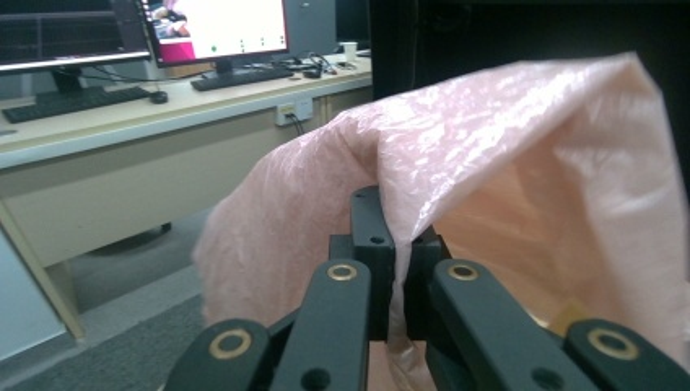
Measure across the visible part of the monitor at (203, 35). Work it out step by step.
Real size ≈ 60.2 cm
Edge pixels: (148, 35), (287, 35)
Size in the image = 287 − 148 = 139 px
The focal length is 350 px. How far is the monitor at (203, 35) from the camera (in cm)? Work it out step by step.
Distance from the camera = focal length × real size / size in the image = 350 × 60.2 / 139 = 151.6 cm
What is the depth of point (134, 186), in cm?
120.6
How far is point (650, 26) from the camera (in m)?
0.909
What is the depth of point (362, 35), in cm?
198.8
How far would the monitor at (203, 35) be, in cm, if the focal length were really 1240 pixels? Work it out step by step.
Distance from the camera = focal length × real size / size in the image = 1240 × 60.2 / 139 = 537.0 cm
